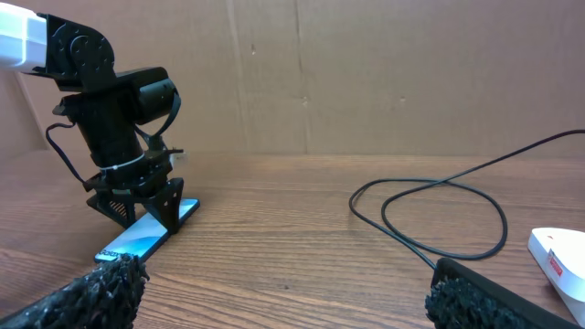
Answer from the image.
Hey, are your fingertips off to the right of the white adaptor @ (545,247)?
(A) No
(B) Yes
A
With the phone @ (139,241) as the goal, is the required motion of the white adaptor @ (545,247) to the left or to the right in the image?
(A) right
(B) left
B
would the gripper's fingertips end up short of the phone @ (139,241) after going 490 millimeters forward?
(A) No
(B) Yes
A
